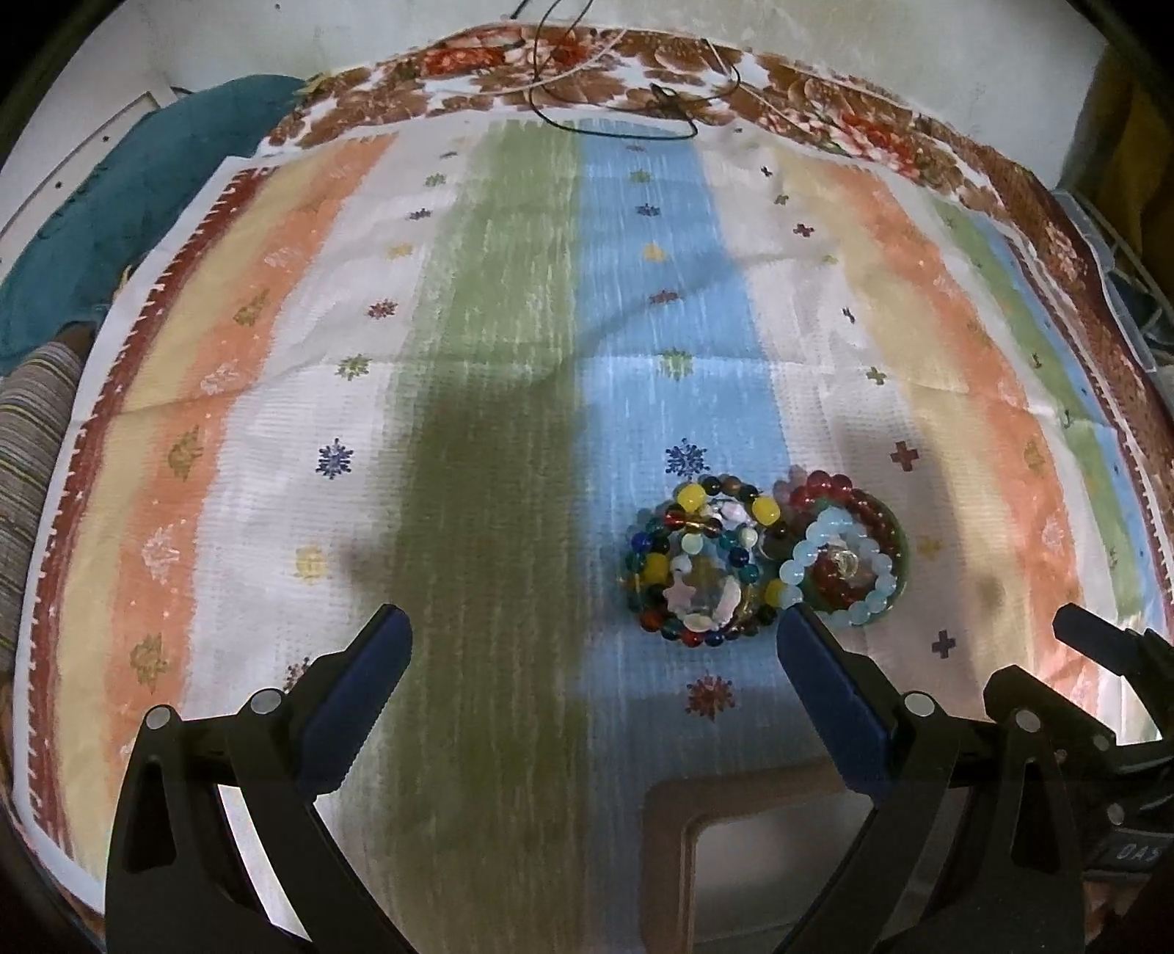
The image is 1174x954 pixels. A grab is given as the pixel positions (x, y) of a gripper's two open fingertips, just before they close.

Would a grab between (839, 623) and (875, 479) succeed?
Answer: No

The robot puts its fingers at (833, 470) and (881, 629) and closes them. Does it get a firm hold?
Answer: Yes

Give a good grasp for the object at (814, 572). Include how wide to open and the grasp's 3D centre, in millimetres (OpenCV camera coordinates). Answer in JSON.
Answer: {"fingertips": [[804, 469], [879, 623]], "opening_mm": 90, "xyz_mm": [126, 31, 202]}

